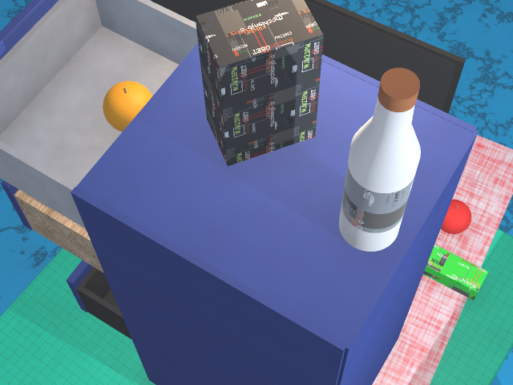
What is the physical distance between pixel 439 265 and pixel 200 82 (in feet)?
2.34

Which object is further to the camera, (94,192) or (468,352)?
(468,352)

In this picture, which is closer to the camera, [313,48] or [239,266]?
[313,48]

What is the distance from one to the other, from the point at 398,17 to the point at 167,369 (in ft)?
6.40

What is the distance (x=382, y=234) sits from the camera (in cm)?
78.7

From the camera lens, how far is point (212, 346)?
39.76 inches

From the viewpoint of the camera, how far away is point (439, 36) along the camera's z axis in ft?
9.31

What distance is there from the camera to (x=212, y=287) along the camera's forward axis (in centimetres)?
83.6

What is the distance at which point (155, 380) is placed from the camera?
138.2cm

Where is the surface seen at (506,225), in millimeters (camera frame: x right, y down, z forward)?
(745, 99, 2475)

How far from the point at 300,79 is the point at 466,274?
78.9cm

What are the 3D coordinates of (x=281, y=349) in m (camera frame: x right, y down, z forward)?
(0.026, 0.163, 0.867)

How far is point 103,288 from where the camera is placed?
51.81 inches

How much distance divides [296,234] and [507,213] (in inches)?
71.42

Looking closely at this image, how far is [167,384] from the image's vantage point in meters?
1.35

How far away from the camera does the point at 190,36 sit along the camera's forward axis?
102.3 cm

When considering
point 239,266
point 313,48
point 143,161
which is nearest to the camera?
point 313,48

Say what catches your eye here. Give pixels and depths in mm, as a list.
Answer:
- bottle [381,166]: 689 mm
